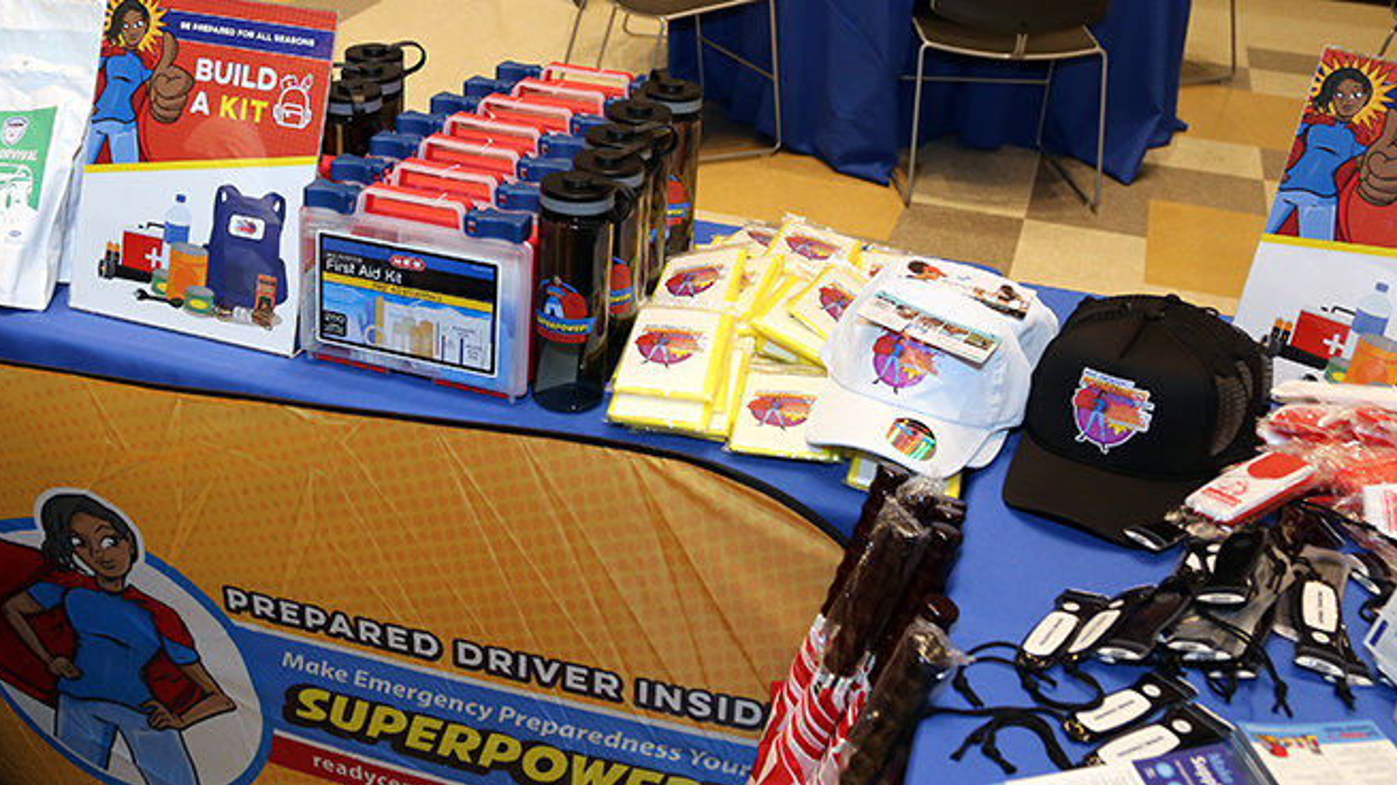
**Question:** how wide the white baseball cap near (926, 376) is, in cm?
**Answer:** Approximately 18.5 cm.

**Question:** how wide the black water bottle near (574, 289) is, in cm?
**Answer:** Approximately 6.2 cm.

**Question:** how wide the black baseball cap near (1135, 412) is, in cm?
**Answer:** Approximately 18.1 cm.

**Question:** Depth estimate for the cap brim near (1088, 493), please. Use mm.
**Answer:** Approximately 1296 mm.

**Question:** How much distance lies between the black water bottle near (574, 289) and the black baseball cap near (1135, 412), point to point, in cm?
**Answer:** Approximately 49.0 cm.

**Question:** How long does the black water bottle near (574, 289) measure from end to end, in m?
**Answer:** Approximately 0.207 m.

